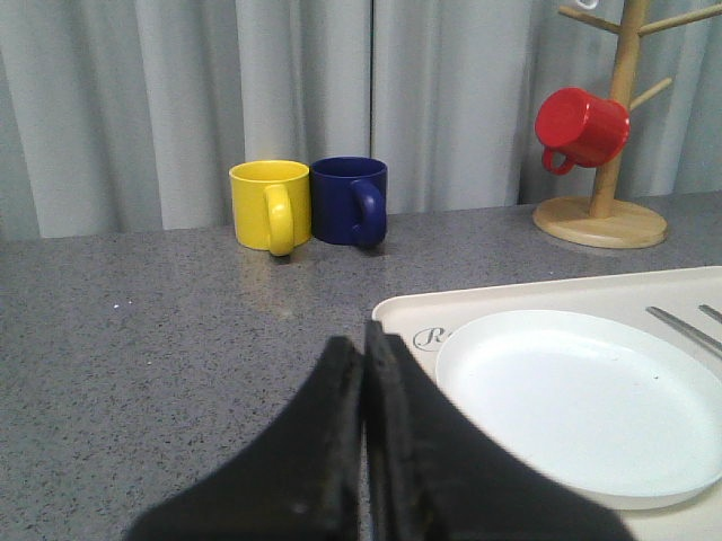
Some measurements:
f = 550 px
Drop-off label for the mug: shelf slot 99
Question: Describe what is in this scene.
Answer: A dark speckled surface holds two mugs standing side by side, a wooden stand with another mug hanging on it, and a pale tray with a white plate and some thin metal handles. A light grey curtain hangs behind them. Dark, blurry gripper fingers reach in from the bottom of the photo.

Question: Please tell me the depth of the yellow mug at (270, 204) as seen from the camera.
Answer: Close to 56.6 centimeters.

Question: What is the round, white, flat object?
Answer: A plate

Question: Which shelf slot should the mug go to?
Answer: Slot 99

